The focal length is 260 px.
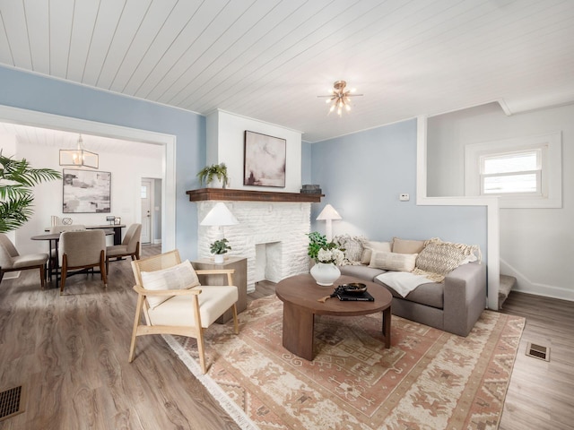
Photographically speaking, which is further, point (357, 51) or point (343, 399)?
point (357, 51)

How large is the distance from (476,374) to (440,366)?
235 millimetres

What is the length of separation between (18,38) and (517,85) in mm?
4861

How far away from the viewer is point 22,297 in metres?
3.56

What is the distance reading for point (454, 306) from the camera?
102 inches

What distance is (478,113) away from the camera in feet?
13.4

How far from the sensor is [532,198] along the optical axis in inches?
148

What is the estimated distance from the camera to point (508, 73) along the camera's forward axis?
2678 mm

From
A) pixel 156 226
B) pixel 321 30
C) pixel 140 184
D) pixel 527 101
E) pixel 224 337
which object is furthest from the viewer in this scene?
pixel 156 226

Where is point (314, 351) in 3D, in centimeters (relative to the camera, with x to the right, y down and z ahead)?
(23, 116, 222)

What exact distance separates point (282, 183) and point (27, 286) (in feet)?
14.2

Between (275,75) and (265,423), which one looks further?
(275,75)

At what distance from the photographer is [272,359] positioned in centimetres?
217

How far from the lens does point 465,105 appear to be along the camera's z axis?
3.52m

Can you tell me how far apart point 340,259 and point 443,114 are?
2.92 m

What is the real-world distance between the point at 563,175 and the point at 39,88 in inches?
250

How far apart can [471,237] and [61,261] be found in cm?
582

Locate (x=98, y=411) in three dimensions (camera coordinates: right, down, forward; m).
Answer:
(-1.17, 1.22, 1.62)

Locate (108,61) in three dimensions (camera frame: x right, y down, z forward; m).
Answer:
(-1.69, -1.46, 2.49)

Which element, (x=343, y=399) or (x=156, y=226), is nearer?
(x=343, y=399)

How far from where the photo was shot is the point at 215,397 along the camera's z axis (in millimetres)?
1743

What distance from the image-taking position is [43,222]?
583 cm

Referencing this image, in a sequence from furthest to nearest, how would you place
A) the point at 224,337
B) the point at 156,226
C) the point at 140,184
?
1. the point at 156,226
2. the point at 140,184
3. the point at 224,337
